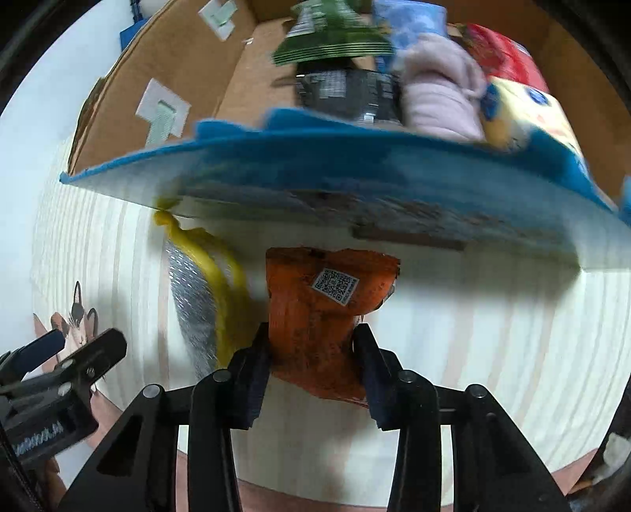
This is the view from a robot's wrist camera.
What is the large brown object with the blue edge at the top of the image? It is an open cardboard box containing several packaged items.
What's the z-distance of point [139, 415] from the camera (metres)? 0.048 meters.
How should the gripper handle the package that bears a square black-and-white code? It should be held with gentle, even pressure so that the soft wrapping is neither torn nor crushed.
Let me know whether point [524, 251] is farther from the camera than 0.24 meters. no
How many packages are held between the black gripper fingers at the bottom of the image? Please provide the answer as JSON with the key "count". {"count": 1}
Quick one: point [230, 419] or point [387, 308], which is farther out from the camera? Point [387, 308], by depth.
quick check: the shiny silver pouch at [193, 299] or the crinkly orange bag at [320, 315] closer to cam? The crinkly orange bag, by the look of it.
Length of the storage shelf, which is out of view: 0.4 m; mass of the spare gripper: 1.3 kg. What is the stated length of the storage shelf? The stated length of the storage shelf is 0.4 m.
